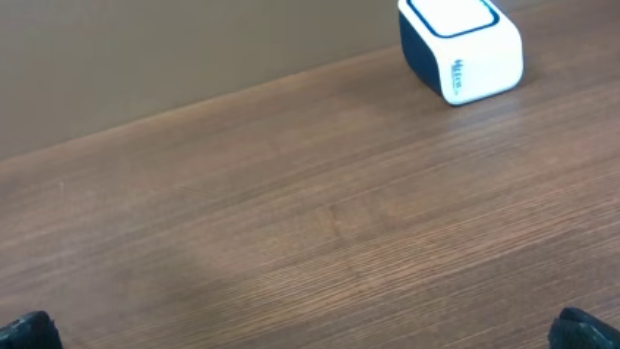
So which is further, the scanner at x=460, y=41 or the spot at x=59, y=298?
The scanner at x=460, y=41 is the more distant one.

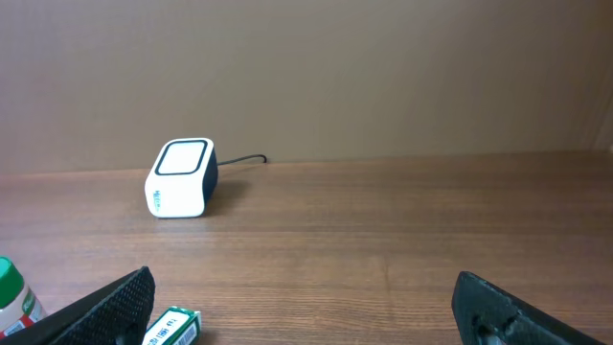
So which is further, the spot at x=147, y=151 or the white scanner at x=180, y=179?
The spot at x=147, y=151 is the more distant one.

